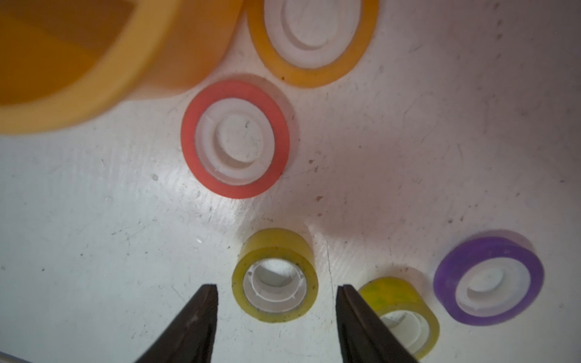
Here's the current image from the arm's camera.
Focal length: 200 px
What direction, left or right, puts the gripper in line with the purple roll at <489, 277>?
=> right
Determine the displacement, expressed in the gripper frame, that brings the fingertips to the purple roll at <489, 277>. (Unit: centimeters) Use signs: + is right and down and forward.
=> 12.9, 2.0, 2.8
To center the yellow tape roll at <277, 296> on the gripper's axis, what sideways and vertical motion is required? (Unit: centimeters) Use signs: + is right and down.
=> -0.4, 2.6
